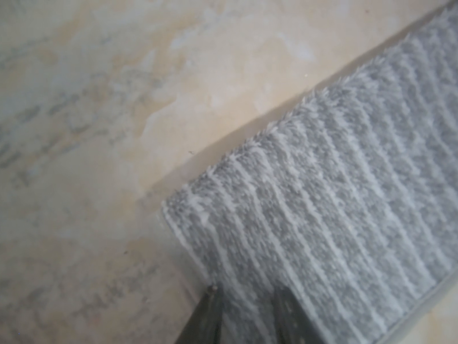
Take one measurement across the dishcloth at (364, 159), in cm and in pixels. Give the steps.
Physical size ≈ 12.0 cm
Endpoints: (314, 91), (448, 275)
Size in pixels = √((448 - 314)² + (275 - 91)²) = 228 px
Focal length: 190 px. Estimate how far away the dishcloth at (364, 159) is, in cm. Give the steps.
Depth = focal length × physical size / size in pixels = 190 × 12.0 / 228 = 10.0 cm
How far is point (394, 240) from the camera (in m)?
0.098
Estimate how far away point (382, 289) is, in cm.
9.7
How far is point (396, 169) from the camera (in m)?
0.101
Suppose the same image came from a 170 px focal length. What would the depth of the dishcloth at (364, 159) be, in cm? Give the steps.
Depth = focal length × physical size / size in pixels = 170 × 12.0 / 228 = 8.9 cm
